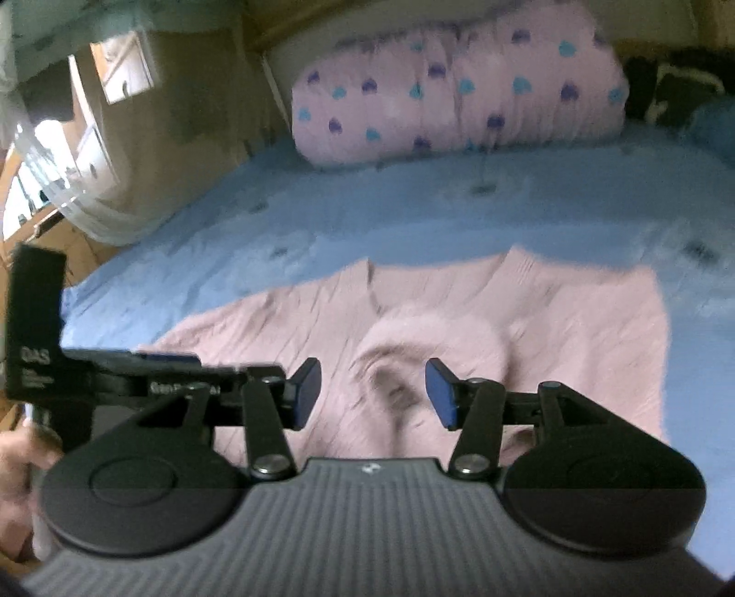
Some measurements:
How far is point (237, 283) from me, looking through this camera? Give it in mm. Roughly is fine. around 528 mm
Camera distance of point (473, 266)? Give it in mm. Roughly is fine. around 360 mm
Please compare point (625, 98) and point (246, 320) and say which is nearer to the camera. point (246, 320)
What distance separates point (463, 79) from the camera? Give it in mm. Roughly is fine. around 637 mm
